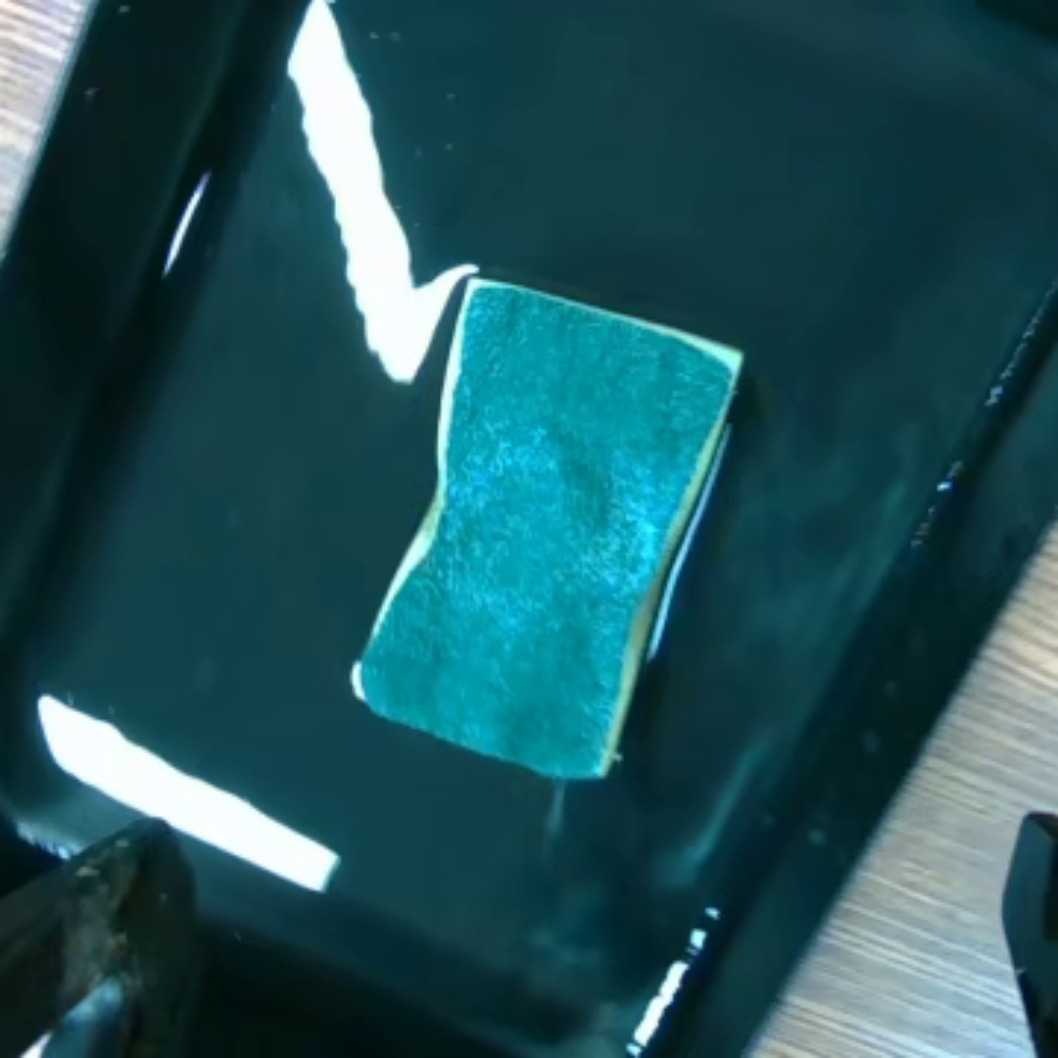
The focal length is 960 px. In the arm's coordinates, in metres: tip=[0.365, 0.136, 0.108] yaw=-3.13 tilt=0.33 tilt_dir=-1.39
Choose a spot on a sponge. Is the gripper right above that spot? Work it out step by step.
Sponge: at (583, 392)
Where the gripper would land: (622, 653)
Error right in the picture ~ -0.007 m
Error up in the picture ~ 0.048 m
Picture right, in the arm's axes = (cos(yaw), sin(yaw)) = (cos(-3.13), sin(-3.13)) = (-1.000, -0.012)
Picture up, in the arm's axes = (-sin(yaw), cos(yaw)) = (0.012, -1.000)
Move = error right * picture right + error up * picture up = -0.007 * (-1.000, -0.012) + 0.048 * (0.012, -1.000) = (0.008, -0.048) m
New position = tip + move = (0.365, 0.136) + (0.008, -0.048) = (0.373, 0.088) m
Distance to move = sqrt(0.008**2 + (-0.048)**2) = 0.049 m
Lined up (within 0.02 m)? 0.049 >= 0.02, so no
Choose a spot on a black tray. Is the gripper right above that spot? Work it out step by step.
Black tray: at (897, 192)
Where the gripper would land: (622, 653)
Error right in the picture ~ 0.054 m
Error up in the picture ~ 0.090 m
Picture right, in the arm's axes = (cos(yaw), sin(yaw)) = (cos(-3.13), sin(-3.13)) = (-1.000, -0.012)
Picture up, in the arm's axes = (-sin(yaw), cos(yaw)) = (0.012, -1.000)
Move = error right * picture right + error up * picture up = 0.054 * (-1.000, -0.012) + 0.090 * (0.012, -1.000) = (-0.053, -0.091) m
New position = tip + move = (0.365, 0.136) + (-0.053, -0.091) = (0.312, 0.045) m
Distance to move = sqrt((-0.053)**2 + (-0.091)**2) = 0.105 m
Lined up (within 0.02 m)? 0.105 >= 0.02, so no
